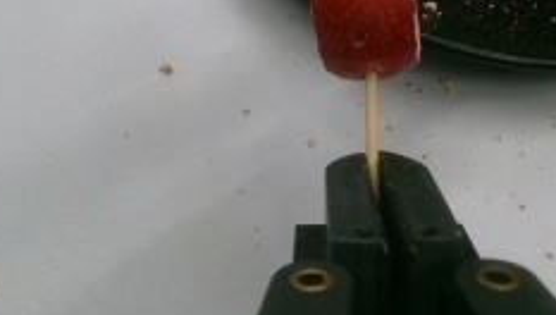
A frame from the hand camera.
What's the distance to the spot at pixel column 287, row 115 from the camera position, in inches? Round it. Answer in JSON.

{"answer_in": 7}

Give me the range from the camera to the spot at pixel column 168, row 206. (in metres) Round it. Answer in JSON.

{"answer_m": 0.15}

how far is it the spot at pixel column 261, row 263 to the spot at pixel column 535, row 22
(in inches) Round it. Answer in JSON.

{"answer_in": 5}

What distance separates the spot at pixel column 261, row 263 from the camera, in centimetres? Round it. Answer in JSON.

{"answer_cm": 14}

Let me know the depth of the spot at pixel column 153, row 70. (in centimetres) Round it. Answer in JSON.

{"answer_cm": 18}

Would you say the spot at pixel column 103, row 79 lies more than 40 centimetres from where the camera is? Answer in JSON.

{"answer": false}

